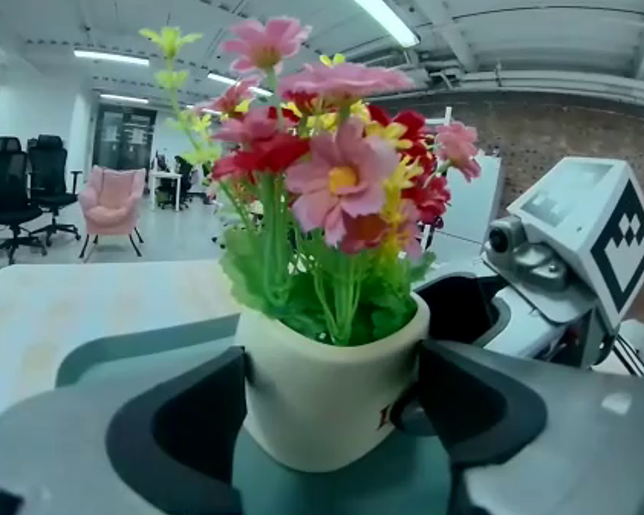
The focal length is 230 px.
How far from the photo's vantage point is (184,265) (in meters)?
0.312

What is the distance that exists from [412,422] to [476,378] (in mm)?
50

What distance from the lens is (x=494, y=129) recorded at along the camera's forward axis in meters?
2.123

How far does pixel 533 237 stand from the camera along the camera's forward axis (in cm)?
12.2

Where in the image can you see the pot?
(332, 375)

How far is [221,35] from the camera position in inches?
91.40

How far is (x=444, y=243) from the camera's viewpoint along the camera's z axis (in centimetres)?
224.1

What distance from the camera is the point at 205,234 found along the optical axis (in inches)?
122.68

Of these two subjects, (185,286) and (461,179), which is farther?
(461,179)

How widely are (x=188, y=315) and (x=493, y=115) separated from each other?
133.98 inches

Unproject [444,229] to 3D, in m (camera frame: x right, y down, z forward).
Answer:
(1.278, -0.276, 2.226)

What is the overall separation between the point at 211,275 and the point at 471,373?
0.302 meters

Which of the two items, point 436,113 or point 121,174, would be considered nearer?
point 121,174

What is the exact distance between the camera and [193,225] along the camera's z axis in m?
3.439

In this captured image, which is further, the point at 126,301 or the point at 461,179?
the point at 461,179

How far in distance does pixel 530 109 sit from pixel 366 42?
2.190m

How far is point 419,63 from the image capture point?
220.0cm

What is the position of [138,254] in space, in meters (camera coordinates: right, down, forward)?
(-1.853, -0.001, 2.015)
